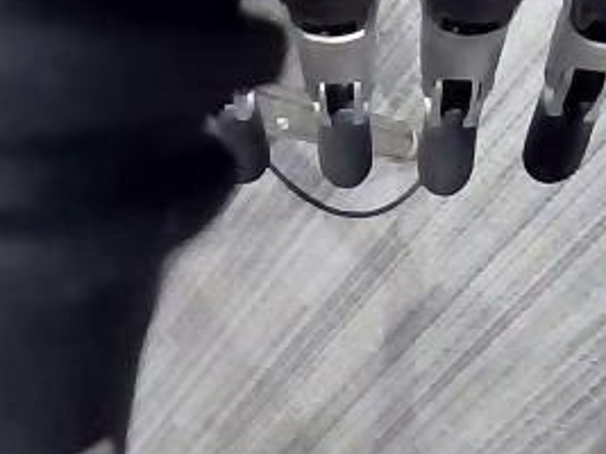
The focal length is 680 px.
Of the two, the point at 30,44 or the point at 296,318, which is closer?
the point at 30,44

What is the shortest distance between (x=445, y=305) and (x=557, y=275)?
99 millimetres

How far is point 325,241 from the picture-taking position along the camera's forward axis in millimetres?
670

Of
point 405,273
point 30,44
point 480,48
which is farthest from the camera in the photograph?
point 405,273

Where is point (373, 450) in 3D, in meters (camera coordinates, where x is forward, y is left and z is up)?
(0.646, -0.067, -0.216)

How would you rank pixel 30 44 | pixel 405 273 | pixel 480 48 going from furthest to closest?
pixel 405 273, pixel 480 48, pixel 30 44

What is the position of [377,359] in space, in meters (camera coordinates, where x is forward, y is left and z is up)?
(0.644, -0.071, -0.127)

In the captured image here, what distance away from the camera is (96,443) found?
2.58 inches

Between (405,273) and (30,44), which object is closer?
(30,44)

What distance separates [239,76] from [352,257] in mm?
598

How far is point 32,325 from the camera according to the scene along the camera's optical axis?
0.057 metres

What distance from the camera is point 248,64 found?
2.47 inches

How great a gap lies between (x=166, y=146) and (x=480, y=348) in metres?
0.577

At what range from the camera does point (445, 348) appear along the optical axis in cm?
61.3

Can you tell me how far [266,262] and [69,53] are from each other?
65.4 cm

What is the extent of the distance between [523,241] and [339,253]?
0.566ft

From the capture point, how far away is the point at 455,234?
24.04 inches

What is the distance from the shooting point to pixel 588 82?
0.461 ft

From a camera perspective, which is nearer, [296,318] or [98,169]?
[98,169]

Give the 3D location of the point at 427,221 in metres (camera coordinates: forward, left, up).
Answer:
(0.622, -0.112, 0.004)

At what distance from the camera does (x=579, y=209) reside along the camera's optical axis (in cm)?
56.2

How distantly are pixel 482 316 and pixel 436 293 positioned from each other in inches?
1.78

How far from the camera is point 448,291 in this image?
612 millimetres
